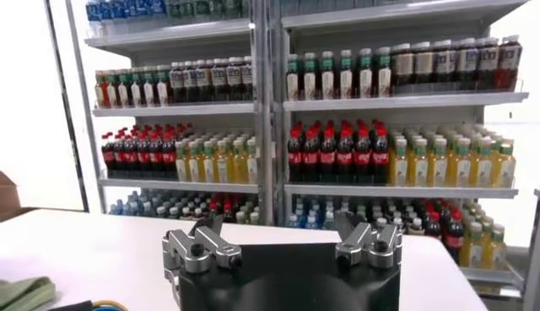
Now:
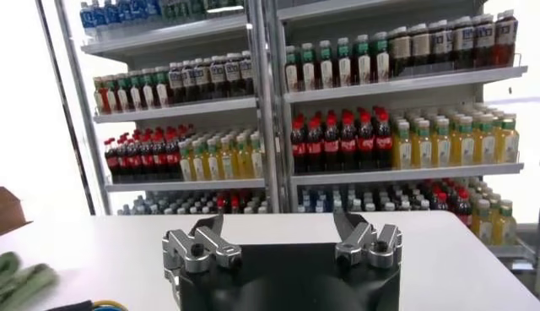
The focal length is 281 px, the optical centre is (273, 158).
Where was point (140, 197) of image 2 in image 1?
[134, 193]
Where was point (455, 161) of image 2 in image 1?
[450, 182]
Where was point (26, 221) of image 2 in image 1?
[21, 208]
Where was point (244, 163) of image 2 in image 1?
[239, 168]
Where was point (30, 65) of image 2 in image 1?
[35, 52]
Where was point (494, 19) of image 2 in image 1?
[498, 43]
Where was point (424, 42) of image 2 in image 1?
[427, 61]
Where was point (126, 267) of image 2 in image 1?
[107, 273]
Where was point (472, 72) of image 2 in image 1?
[473, 94]
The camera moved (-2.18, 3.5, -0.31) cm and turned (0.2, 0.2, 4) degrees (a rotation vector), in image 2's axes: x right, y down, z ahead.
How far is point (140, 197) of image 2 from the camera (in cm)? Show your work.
Same point in image 1: (134, 193)
Lens distortion: small
Corrected for the turn = (134, 193) rotated by (-0.2, -0.2, -4) degrees = (136, 204)
Shift in y = 204 - 197 = 7 px, too small to triangulate
Depth ≈ 165.0 cm
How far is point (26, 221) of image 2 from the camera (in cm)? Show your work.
Same point in image 1: (21, 208)
Lens distortion: small
Corrected for the turn = (21, 208) rotated by (-0.2, -0.2, -4) degrees = (23, 227)
Shift in y = 227 - 221 = 6 px, too small to triangulate
Depth ≈ 249.1 cm
